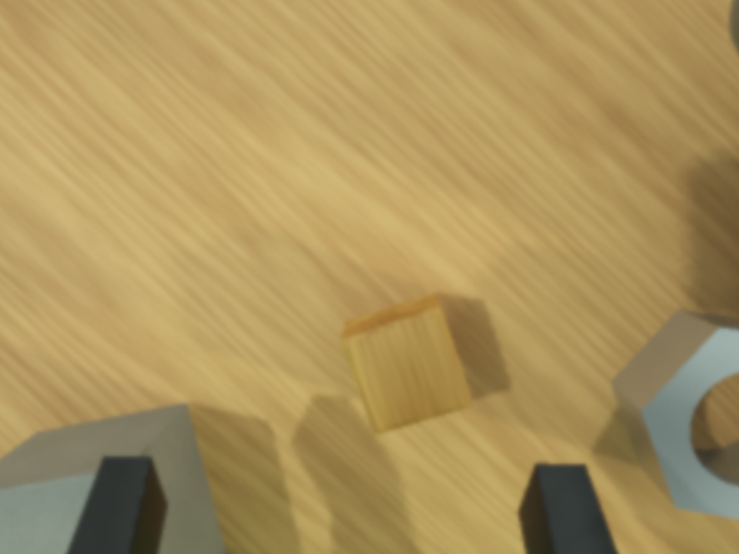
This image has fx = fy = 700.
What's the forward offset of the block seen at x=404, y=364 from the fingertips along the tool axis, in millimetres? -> 29
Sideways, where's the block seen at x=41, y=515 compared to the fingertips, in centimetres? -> left 5.8
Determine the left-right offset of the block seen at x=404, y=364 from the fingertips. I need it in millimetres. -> right 13
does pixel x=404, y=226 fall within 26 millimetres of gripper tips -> no
